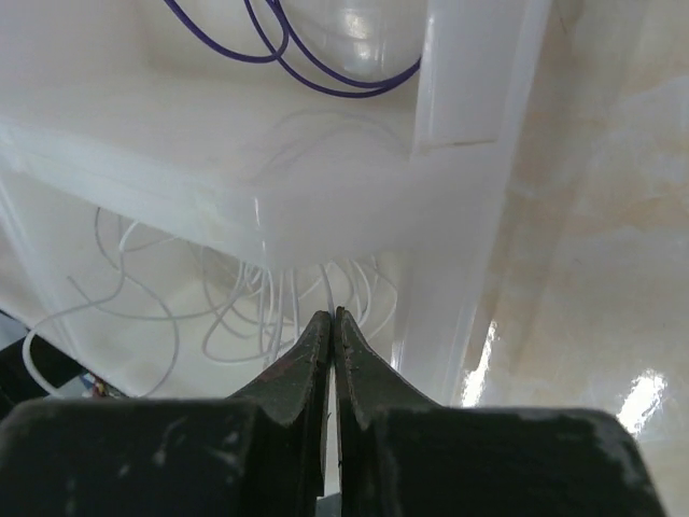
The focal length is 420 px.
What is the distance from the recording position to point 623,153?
0.118 metres

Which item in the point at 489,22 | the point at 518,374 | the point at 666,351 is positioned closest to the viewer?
the point at 489,22

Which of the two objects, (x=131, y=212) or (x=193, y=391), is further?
(x=193, y=391)

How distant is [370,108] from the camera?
14.4cm

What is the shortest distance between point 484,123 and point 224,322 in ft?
0.577

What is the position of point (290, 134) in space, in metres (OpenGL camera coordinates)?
(-0.016, 0.037, -0.122)

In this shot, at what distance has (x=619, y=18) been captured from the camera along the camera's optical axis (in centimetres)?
10.5

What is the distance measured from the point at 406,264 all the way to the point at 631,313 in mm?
82

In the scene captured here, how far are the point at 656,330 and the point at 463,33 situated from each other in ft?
0.379

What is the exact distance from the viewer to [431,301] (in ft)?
0.413

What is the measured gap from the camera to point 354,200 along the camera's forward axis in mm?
97

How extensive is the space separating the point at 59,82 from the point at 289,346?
15.3cm

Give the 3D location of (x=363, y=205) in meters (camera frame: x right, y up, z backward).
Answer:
(0.004, 0.013, -0.098)

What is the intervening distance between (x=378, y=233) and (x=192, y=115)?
76mm

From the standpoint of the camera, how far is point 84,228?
0.191 meters

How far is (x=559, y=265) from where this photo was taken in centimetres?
14.3

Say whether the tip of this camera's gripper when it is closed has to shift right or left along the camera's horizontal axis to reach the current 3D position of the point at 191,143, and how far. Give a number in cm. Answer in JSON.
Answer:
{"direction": "left", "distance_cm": 3.7}

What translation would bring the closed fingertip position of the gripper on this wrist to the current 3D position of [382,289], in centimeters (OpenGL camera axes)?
(2.0, 0.8, -3.7)

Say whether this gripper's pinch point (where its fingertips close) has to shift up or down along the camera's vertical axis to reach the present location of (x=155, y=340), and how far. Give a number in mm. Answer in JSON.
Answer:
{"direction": "down", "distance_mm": 21}

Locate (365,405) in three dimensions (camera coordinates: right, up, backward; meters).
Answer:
(0.004, -0.024, -0.072)

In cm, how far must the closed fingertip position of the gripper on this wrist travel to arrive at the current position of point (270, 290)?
7.9

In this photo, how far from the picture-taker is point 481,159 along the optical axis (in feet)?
0.335

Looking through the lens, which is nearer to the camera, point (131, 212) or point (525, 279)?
point (131, 212)

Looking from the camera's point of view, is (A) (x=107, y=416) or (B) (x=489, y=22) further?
(B) (x=489, y=22)

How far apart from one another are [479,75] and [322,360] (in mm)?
73

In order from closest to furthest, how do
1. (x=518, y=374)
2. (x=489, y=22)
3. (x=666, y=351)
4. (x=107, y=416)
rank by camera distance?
1. (x=107, y=416)
2. (x=489, y=22)
3. (x=666, y=351)
4. (x=518, y=374)

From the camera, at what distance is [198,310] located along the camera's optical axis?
23.7 centimetres
